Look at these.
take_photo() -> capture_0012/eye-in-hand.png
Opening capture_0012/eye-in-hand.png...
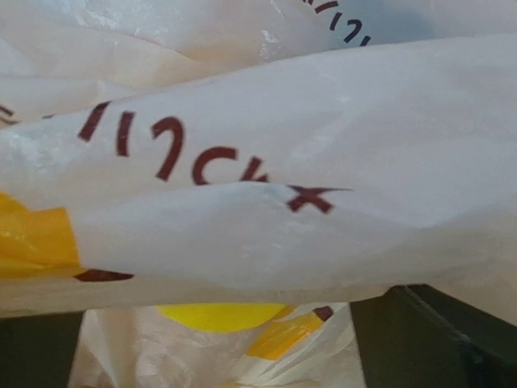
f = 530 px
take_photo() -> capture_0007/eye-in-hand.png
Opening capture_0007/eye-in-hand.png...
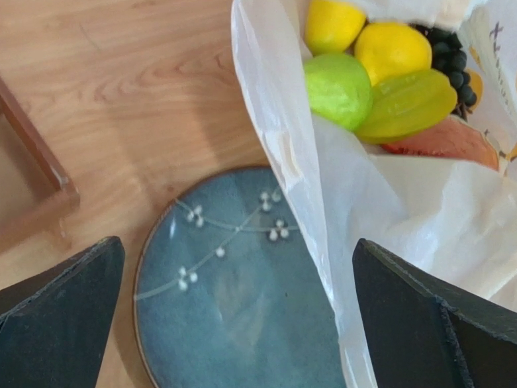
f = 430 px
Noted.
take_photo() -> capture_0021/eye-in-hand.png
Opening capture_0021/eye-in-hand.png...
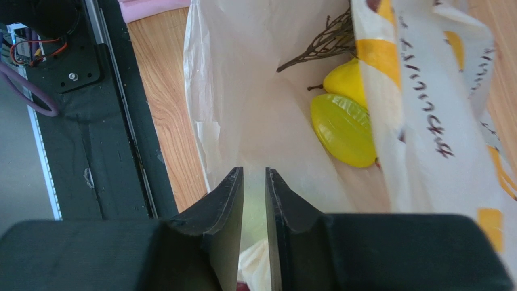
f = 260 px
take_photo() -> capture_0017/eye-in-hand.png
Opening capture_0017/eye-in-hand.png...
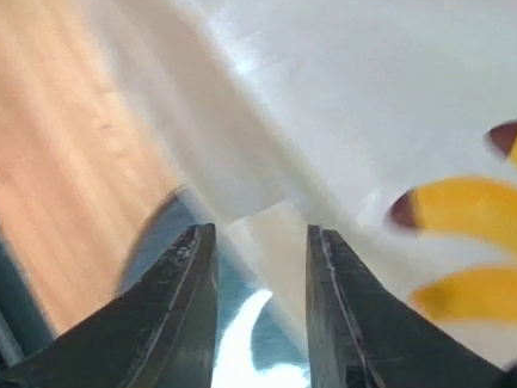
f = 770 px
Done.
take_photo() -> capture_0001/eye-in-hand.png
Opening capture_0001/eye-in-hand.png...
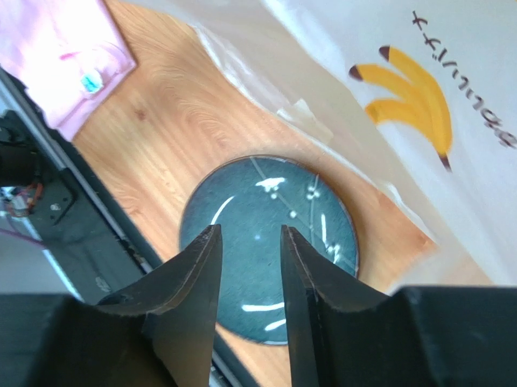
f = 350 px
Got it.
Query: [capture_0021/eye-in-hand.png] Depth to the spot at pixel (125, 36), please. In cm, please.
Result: approx. 36.4cm
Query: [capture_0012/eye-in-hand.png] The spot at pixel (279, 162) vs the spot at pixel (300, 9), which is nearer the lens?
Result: the spot at pixel (279, 162)
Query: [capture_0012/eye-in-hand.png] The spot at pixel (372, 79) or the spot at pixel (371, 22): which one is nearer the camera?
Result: the spot at pixel (372, 79)
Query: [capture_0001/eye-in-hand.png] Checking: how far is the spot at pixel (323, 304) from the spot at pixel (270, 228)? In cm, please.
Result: approx. 32.4cm
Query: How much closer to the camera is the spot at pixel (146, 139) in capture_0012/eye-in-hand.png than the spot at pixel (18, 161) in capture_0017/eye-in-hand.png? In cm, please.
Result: 30.5cm
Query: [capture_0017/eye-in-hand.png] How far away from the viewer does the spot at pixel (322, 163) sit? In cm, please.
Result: approx. 16.1cm
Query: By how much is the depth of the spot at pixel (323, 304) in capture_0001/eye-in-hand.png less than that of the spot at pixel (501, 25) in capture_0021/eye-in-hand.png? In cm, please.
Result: 25.3cm
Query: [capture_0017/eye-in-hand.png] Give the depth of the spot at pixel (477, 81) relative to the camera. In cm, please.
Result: approx. 16.2cm
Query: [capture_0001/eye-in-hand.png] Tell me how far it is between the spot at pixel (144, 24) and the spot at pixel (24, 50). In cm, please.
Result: approx. 20.8cm
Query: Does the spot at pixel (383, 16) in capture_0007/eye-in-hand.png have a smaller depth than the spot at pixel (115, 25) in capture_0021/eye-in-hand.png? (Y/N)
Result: Y
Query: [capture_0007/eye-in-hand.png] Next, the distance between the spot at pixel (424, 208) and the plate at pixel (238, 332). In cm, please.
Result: approx. 16.7cm
